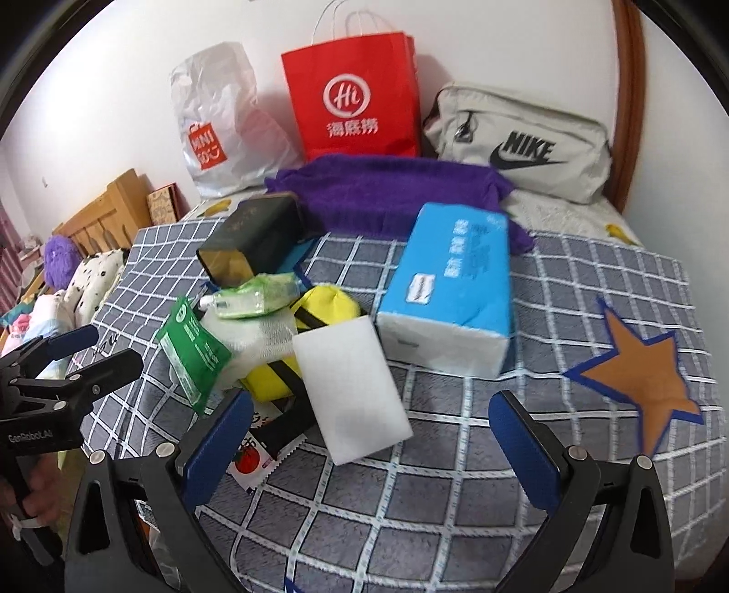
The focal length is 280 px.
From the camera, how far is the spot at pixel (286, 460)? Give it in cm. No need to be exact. 17 centimeters
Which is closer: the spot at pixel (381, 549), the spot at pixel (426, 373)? the spot at pixel (381, 549)
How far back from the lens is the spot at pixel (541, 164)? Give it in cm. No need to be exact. 36 centimeters
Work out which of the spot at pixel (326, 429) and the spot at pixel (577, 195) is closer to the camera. the spot at pixel (326, 429)
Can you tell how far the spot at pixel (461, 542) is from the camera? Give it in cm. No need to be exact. 11 centimeters
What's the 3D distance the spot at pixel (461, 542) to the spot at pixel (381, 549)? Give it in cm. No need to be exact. 5 centimeters
